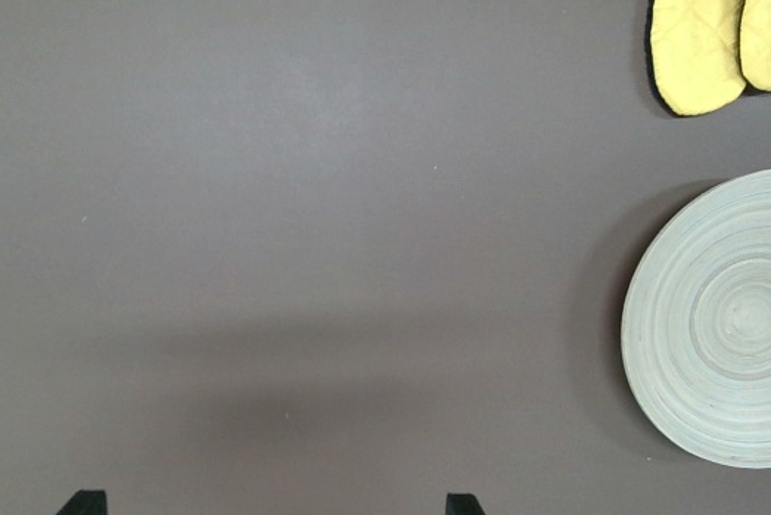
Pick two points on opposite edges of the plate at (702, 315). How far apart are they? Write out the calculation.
Physical size ≈ 26.8 cm
Opposite edges: (701, 195), (701, 456)
Apparent size = 456 - 195 = 261 px
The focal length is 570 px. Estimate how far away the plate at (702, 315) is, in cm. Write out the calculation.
Distance = focal length · physical size / apparent size = 570 · 26.8 / 261 = 58.5 cm
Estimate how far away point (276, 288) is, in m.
0.57
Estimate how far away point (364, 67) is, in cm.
53.5
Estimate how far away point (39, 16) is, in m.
0.52
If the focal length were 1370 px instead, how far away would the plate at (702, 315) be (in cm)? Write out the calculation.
Distance = focal length · physical size / apparent size = 1370 · 26.8 / 261 = 140.7 cm
